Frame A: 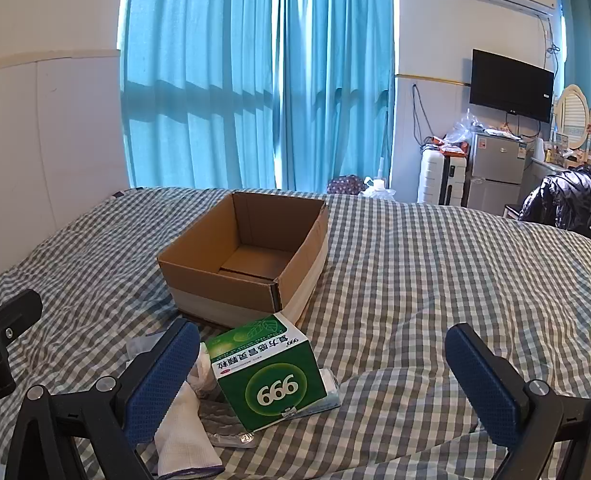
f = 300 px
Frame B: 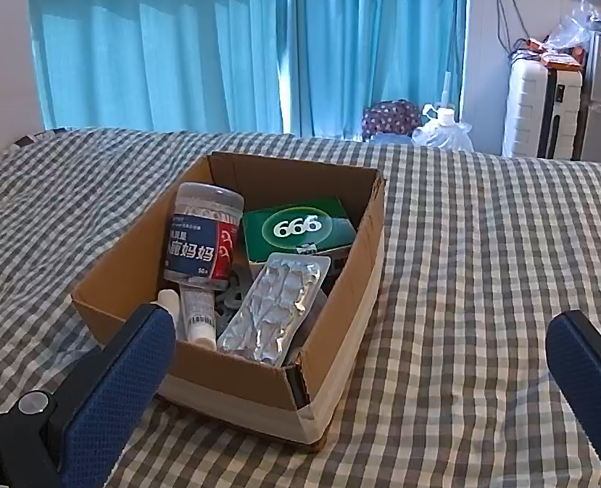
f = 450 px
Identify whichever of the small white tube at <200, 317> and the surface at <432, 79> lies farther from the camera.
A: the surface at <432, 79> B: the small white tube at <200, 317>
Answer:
A
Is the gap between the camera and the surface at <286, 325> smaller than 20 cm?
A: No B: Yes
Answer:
A
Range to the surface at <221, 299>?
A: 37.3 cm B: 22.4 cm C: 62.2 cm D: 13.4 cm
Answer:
A
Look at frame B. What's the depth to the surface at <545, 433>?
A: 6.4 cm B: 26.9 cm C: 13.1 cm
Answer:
B
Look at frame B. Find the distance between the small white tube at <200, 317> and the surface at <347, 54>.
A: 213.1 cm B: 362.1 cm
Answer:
A
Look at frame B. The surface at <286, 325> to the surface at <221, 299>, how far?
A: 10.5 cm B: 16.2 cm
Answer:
A
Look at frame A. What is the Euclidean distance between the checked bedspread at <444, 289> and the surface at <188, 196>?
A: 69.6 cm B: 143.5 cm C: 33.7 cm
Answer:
A
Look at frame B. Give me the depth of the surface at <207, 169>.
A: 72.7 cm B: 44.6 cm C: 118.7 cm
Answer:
B
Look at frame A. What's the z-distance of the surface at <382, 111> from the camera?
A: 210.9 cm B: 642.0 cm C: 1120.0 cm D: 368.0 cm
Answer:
A
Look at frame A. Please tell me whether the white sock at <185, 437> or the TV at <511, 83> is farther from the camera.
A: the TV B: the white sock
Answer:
A
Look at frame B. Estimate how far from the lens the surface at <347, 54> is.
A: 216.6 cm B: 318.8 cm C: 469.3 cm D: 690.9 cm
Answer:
A
